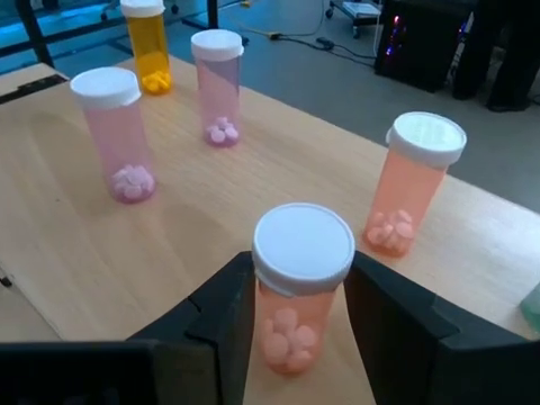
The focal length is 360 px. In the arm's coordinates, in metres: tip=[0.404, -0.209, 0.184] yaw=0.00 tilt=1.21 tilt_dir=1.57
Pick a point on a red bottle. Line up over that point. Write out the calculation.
Red bottle: at (296, 286)
Going straight down, the gripper lands at: (305, 263)
Gap right in the image: about -0.004 m
Gap up in the image: about -0.017 m
Image right, in the arm's axes = (cos(yaw), sin(yaw)) = (cos(0.00), sin(0.00)) = (1.000, 0.000)
Image up, in the arm's axes = (-sin(yaw), cos(yaw)) = (0.000, 1.000)
Move = gap right * image right + gap up * image up = -0.004 * (1.000, 0.000) + (-0.017) * (0.000, 1.000) = (-0.004, -0.017) m
Target = tip + move = (0.404, -0.209) + (-0.004, -0.017) = (0.400, -0.226) m
Distance to move = sqrt((-0.004)^2 + (-0.017)^2) = 0.017 m
Lined up before moving (within 0.02 m)? 0.017 < 0.02, so yes
